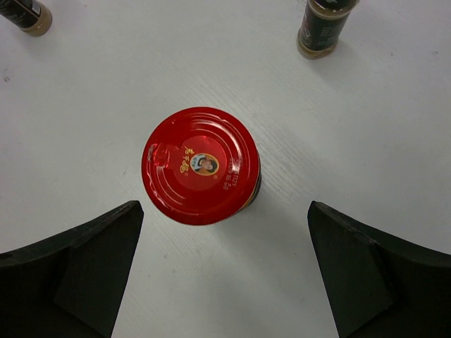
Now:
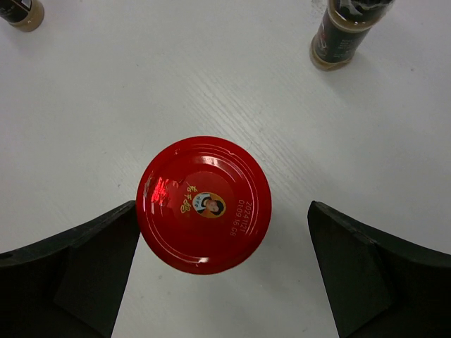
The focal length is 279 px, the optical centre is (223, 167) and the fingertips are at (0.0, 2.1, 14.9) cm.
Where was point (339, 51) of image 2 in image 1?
[322, 39]
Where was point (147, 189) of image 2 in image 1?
[151, 154]
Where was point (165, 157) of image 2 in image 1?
[165, 126]
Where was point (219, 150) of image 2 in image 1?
[212, 117]
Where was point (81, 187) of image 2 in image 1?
[89, 176]
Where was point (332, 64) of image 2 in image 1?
[318, 52]
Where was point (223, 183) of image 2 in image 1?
[216, 145]
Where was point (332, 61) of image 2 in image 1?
[317, 49]
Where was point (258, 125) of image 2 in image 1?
[252, 112]
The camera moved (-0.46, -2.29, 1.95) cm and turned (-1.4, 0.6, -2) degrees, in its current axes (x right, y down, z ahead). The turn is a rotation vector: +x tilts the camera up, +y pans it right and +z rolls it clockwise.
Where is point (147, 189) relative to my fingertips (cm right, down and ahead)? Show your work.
Same point in image 1: (151, 154)
Lens distortion: small
With the camera's turn undone = (151, 154) rotated by (1.4, -0.6, 2) degrees = (148, 145)
Disparity in y = 145 - 189 = -44 px
Pixels from centre = 145 - 167 = -22 px
Depth = (focal length * move down - pixels from centre * move ahead) / disparity = (279 * (-2.29) - (-22) * 1.95) / (-44) = (-638.91 - (-42.9)) / (-44) = -596.01 / (-44) = 13.5 cm
Right of the camera = (x - centre x) * depth / focal length = (147 - 223) * 13.5 / 279 = -3.7 cm
Down from the camera = (y - centre y) * depth / focal length = (189 - 167) * 13.5 / 279 = 1.1 cm
Offset = (right, down, depth) - fingertips = (-3.7, 1.1, 13.5) - (0.0, 2.1, 14.9) = (-3.7, -1.0, -1.4) cm
Between the fingers? maybe
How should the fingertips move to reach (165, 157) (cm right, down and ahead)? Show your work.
Same point in image 1: (165, 126)
Lens distortion: small
With the camera's turn undone = (165, 126) rotated by (1.4, -0.6, 2) degrees = (163, 117)
Disparity in y = 117 - 157 = -40 px
Pixels from centre = 117 - 167 = -50 px
Depth = (focal length * move down - pixels from centre * move ahead) / disparity = (279 * (-2.29) - (-50) * 1.95) / (-40) = (-638.91 - (-97.5)) / (-40) = -541.41 / (-40) = 13.5 cm
Right of the camera = (x - centre x) * depth / focal length = (165 - 223) * 13.5 / 279 = -2.8 cm
Down from the camera = (y - centre y) * depth / focal length = (157 - 167) * 13.5 / 279 = -0.5 cm
Offset = (right, down, depth) - fingertips = (-2.8, -0.5, 13.5) - (0.0, 2.1, 14.9) = (-2.8, -2.6, -1.4) cm
Between the fingers? no
